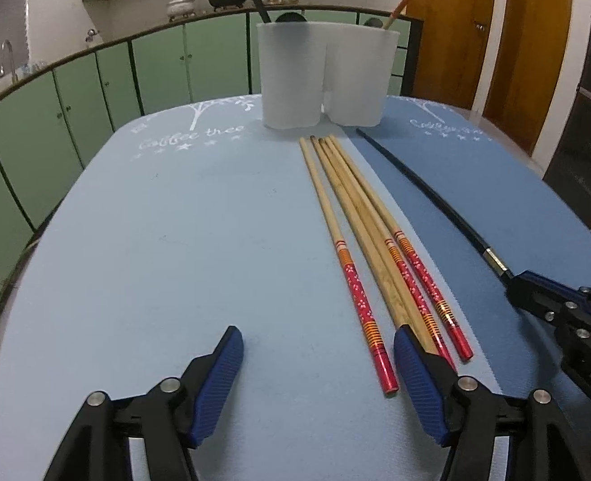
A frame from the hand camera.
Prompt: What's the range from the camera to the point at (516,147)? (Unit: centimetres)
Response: 164.4 centimetres

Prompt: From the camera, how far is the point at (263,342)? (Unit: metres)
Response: 0.121 metres

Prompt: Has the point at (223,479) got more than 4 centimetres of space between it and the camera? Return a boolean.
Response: true

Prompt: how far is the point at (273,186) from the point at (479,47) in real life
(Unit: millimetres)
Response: 2979 millimetres

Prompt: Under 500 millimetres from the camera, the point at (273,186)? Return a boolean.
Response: true

